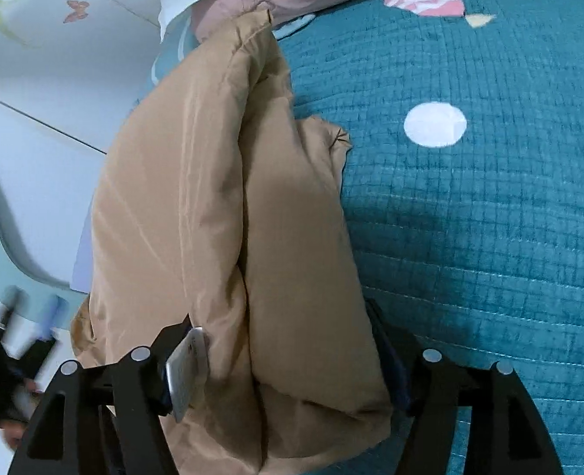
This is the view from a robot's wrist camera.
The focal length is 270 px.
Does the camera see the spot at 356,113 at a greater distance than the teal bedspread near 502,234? Yes.
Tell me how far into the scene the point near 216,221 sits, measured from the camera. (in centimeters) 9.5 cm.
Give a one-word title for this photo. Folding
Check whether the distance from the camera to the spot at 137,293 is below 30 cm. Yes.
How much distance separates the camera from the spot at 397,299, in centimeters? 12.4 cm.
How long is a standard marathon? About 42.2 kilometres
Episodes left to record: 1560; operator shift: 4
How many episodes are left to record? 1560 episodes
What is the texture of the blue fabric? It has a quilted look with rows of small, crinkled ridges.
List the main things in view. Tan fabric, blue bedding, black gripper jaws
